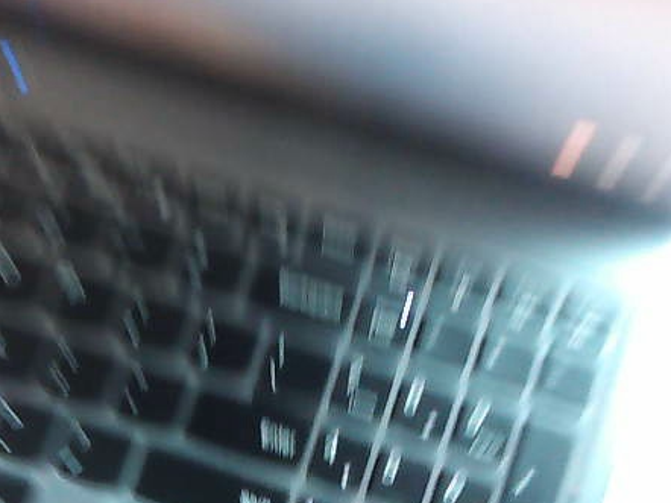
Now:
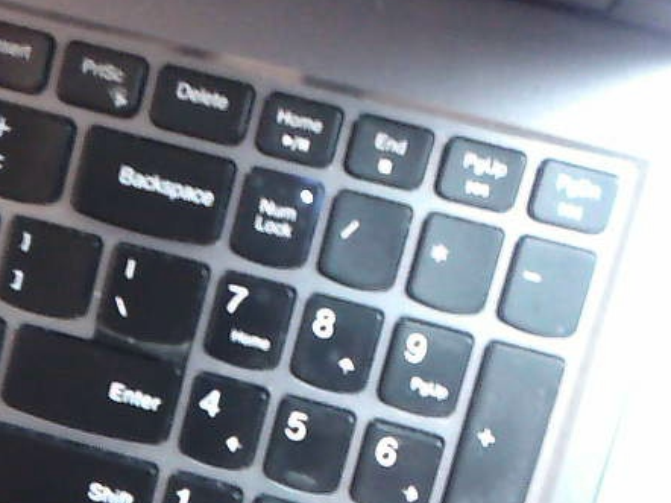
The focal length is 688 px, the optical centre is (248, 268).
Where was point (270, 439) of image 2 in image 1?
[371, 477]
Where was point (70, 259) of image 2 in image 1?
[240, 337]
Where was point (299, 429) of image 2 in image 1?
[392, 472]
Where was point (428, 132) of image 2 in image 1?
[490, 273]
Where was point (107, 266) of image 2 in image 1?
[263, 349]
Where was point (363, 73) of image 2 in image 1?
[447, 231]
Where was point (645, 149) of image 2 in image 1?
[634, 293]
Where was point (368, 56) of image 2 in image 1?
[450, 220]
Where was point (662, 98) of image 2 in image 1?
[646, 260]
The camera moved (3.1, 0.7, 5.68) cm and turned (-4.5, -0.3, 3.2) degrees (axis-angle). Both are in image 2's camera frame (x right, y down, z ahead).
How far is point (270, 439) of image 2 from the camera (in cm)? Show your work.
Match in image 1: (371, 477)
Lens distortion: small
With the camera's turn undone = (371, 477) rotated by (4.5, 0.3, -3.2) degrees = (382, 412)
Disparity in x = 382 - 270 = 112 px
Pixels from centre = 382 - 248 = 134 px
Depth = (focal length * move right - pixels from centre * move ahead) / disparity = (688 * 3.1 - 134 * 5.68) / 112 = (2132.8 - 761.12) / 112 = 1371.68 / 112 = 12.2 cm
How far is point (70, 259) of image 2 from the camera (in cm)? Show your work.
Match in image 1: (240, 337)
Lens distortion: small
With the camera's turn undone = (240, 337) rotated by (4.5, 0.3, -3.2) degrees = (246, 283)
Disparity in x = 246 - 70 = 176 px
Pixels from centre = 246 - 248 = -2 px
Depth = (focal length * move right - pixels from centre * move ahead) / disparity = (688 * 3.1 - (-2) * 5.68) / 176 = (2132.8 - (-11.36)) / 176 = 2144.16 / 176 = 12.2 cm
